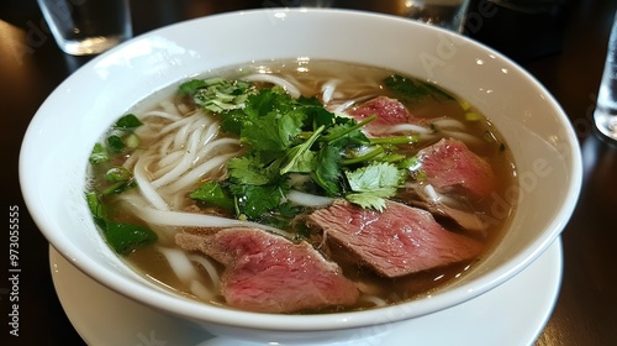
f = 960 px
Roughly how long would you say the bowl rim is, in cm? Answer: 18.7
depth check: the bowl rim vs the thinly sliced beef at column 272, row 271, which is farther Answer: thinly sliced beef
The thinly sliced beef at column 272, row 271, length end to end, in cm? Answer: 7.8
The thinly sliced beef at column 272, row 271 from the bowl rim at column 305, row 320, distance, in cm? Answer: 6.0
